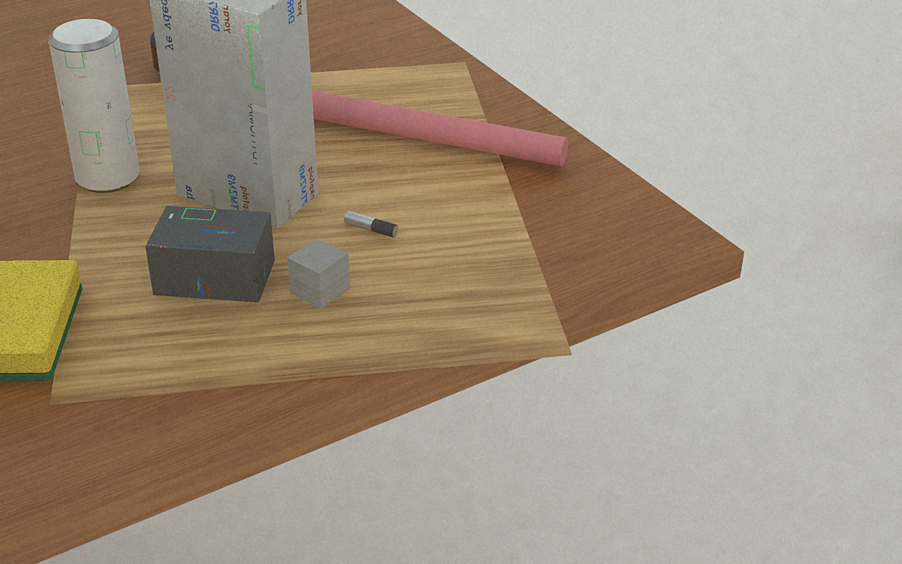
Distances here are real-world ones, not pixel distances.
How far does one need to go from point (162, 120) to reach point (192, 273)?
27.4 centimetres

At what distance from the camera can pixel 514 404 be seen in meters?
2.24

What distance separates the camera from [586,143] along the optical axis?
3.802ft

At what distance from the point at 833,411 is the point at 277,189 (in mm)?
1459

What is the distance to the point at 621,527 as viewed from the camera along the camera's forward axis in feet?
6.60

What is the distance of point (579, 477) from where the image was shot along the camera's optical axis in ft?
6.88

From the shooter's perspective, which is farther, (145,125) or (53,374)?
(145,125)

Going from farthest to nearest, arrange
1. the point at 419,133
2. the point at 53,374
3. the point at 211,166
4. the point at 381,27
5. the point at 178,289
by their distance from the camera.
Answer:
1. the point at 381,27
2. the point at 419,133
3. the point at 211,166
4. the point at 178,289
5. the point at 53,374

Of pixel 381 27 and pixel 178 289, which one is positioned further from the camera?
pixel 381 27

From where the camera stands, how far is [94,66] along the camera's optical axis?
101.7cm

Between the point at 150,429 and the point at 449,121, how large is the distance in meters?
0.41

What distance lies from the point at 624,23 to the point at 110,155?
2.54 meters

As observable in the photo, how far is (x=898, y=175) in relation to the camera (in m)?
2.83

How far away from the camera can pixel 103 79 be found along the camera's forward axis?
3.369 feet

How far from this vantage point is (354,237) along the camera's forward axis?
103.8cm

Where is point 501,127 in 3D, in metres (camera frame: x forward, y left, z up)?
(1.127, -0.043, 0.132)

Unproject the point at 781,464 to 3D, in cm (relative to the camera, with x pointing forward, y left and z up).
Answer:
(212.3, -53.0, -29.3)

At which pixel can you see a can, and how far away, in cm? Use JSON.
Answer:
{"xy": [94, 104], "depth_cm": 103.5}

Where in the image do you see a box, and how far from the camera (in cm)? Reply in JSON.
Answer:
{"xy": [211, 254], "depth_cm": 94.6}
